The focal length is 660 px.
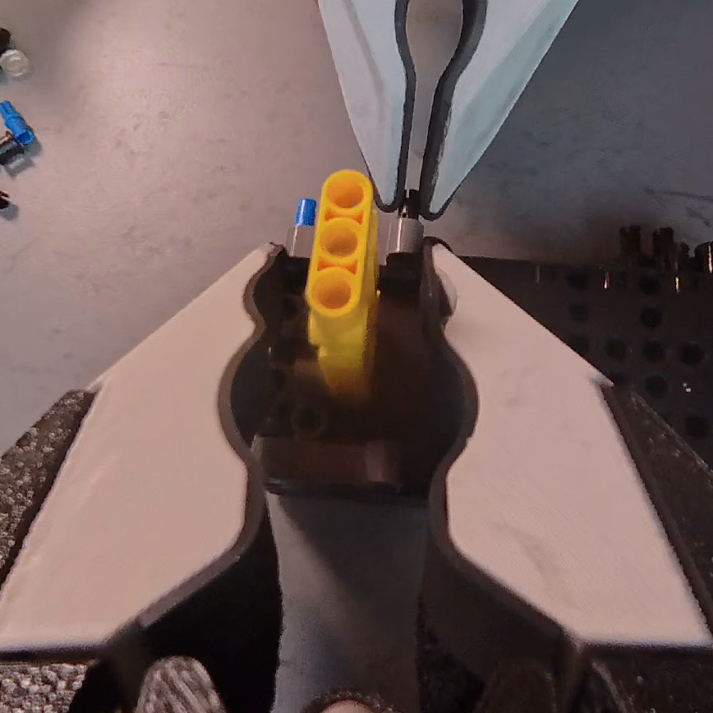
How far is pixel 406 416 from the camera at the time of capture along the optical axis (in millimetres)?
135

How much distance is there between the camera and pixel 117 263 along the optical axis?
18.5 centimetres

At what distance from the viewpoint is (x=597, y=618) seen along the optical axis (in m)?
0.067

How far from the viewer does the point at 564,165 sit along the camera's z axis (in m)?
0.186

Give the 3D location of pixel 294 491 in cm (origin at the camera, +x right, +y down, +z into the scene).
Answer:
(-1.3, 2.7, 14.0)

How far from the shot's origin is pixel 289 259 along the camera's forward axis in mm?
136

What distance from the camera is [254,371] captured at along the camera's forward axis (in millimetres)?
103

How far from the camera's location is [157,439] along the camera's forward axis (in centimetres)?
8.7

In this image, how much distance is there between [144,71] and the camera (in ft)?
0.665

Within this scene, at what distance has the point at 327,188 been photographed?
9.8 centimetres
